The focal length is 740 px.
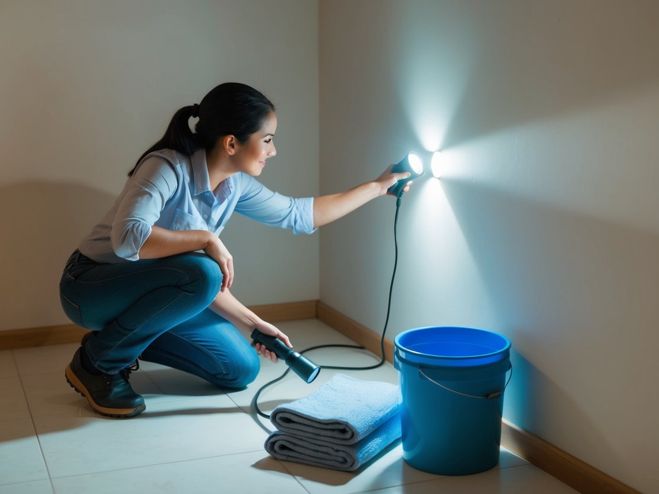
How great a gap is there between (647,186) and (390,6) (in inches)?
48.1

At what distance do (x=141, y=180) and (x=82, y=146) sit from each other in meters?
0.93

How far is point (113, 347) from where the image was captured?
1976 mm

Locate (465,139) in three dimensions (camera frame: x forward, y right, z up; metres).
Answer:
(1.92, 0.35, 0.28)

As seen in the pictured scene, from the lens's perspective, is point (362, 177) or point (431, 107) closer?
point (431, 107)

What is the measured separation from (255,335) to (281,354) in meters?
0.10

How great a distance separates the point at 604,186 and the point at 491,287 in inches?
18.1

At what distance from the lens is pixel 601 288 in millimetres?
1478

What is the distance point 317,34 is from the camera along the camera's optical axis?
294cm

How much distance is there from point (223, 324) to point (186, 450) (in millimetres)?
553

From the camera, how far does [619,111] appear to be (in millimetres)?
1411

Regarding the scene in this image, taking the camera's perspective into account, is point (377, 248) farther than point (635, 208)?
Yes

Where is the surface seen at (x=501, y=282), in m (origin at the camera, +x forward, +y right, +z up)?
(1.79, 0.42, -0.09)

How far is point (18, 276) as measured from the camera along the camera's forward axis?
2649 millimetres

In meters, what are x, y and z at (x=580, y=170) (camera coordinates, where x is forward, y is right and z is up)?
(1.51, 0.51, 0.16)

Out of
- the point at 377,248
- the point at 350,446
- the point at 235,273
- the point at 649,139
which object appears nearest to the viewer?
the point at 649,139

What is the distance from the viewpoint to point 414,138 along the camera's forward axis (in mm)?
2216

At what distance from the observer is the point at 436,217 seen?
6.91ft

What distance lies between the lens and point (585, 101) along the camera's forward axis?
149 cm

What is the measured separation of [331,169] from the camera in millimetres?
2887

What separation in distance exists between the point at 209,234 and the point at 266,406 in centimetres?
52

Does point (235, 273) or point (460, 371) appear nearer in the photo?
point (460, 371)

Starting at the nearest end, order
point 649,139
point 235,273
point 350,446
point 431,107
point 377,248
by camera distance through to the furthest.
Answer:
point 649,139, point 350,446, point 431,107, point 377,248, point 235,273
